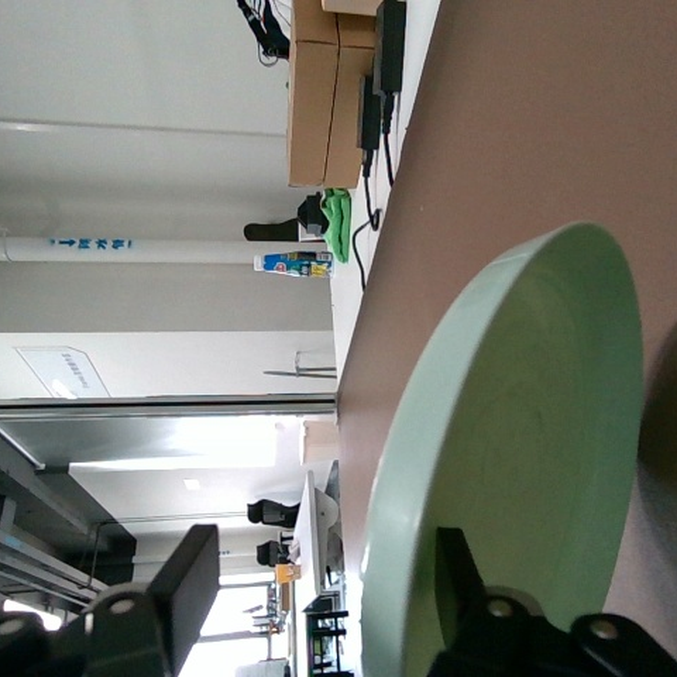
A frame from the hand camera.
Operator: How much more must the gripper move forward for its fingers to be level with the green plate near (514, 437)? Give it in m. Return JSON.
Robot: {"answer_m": 0.021}
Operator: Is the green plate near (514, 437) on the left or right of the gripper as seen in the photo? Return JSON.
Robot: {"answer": "right"}
